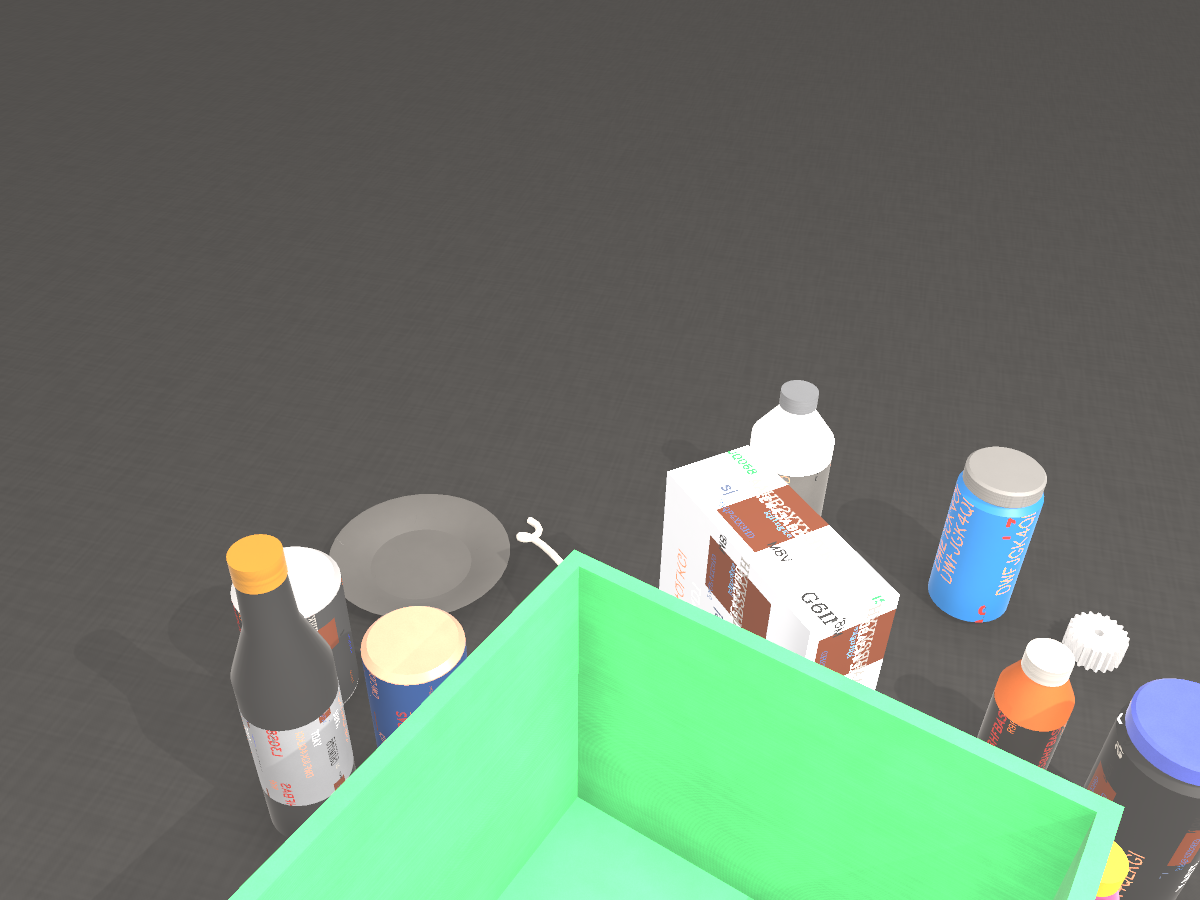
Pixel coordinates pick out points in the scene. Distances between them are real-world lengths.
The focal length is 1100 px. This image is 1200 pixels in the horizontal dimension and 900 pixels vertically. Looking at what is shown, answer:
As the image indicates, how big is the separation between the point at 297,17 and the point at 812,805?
191.5 cm

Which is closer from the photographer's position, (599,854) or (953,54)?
(599,854)

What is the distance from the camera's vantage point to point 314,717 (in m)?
0.654

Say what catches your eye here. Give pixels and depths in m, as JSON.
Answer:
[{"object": "bottle", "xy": [1032, 703], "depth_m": 0.708}]

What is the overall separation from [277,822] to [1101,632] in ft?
2.037

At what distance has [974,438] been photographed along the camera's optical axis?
1075 mm

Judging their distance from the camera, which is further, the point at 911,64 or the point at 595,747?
the point at 911,64

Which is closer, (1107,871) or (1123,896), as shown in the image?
(1107,871)

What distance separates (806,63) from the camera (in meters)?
1.920

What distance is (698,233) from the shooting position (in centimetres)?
140.7

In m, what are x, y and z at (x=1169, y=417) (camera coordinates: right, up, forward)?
(0.573, 0.033, 1.107)

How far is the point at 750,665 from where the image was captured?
0.574 metres

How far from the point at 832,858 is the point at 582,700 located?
17.2cm

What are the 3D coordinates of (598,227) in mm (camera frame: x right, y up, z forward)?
(-2, 287, 1416)

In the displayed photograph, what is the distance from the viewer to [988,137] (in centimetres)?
167.1

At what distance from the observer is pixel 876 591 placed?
618 millimetres

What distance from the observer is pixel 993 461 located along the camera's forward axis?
2.707ft

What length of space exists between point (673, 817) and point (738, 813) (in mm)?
57
